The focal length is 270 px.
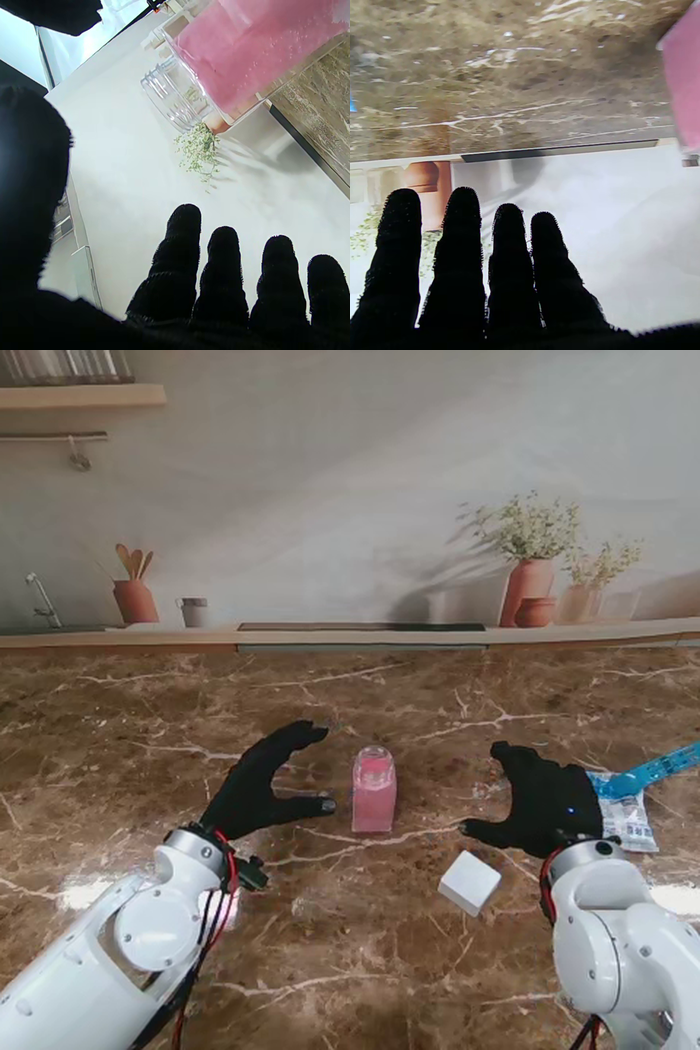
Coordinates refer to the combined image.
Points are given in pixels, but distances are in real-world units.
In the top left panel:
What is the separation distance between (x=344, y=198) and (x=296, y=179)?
10.3 cm

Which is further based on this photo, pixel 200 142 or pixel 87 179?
pixel 87 179

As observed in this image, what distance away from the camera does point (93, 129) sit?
0.995m

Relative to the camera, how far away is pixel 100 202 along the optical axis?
0.861 metres

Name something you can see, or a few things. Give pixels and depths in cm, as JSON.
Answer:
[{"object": "bottle", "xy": [253, 53], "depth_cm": 14.8}]

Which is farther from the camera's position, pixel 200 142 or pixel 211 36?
pixel 200 142

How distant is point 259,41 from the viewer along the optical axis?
5.74 inches

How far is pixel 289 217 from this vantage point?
0.549 meters

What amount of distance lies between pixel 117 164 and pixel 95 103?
0.308 metres

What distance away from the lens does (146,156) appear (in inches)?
32.56

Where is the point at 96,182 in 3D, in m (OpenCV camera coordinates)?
(-0.248, 0.023, 0.899)

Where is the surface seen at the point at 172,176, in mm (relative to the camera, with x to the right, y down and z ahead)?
(-4, 5, 752)

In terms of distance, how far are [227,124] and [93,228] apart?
50.4 centimetres

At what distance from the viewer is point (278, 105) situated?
1.631ft

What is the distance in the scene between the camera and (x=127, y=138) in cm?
89.2

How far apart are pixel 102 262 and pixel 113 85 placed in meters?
0.630

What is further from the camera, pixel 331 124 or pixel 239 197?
pixel 239 197

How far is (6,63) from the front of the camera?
130.72 inches
